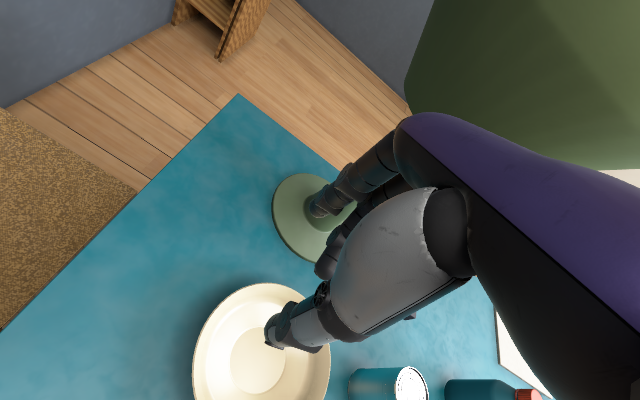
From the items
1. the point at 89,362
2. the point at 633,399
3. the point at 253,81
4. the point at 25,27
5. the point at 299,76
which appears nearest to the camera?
the point at 633,399

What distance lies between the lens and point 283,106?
189.4cm

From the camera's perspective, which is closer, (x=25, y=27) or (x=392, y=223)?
(x=392, y=223)

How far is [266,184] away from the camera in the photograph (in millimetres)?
587

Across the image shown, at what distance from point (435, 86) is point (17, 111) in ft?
4.752

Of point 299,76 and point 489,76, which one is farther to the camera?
point 299,76

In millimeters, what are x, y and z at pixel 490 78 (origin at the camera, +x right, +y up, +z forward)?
(136, 97, 240)

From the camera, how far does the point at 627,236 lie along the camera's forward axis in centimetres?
7.3

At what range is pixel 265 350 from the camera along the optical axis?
44.5 cm

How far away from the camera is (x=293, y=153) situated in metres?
0.665

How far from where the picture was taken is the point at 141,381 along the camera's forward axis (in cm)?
35.8

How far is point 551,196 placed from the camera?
91 mm

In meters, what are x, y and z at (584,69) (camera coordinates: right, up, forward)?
(0.167, 0.083, 0.190)

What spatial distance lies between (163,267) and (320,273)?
0.852ft

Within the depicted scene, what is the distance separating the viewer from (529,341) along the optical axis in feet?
0.281

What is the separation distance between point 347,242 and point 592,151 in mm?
224

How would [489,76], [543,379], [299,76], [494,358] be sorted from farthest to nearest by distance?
1. [299,76]
2. [494,358]
3. [489,76]
4. [543,379]

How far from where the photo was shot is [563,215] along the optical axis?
0.278ft

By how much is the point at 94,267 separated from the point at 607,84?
1.728 ft

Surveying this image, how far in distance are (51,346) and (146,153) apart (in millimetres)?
1104

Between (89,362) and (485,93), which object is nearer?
(485,93)

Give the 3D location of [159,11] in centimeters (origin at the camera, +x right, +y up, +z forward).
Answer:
(-80.8, 94.9, 151.6)

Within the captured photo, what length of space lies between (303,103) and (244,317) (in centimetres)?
177.7
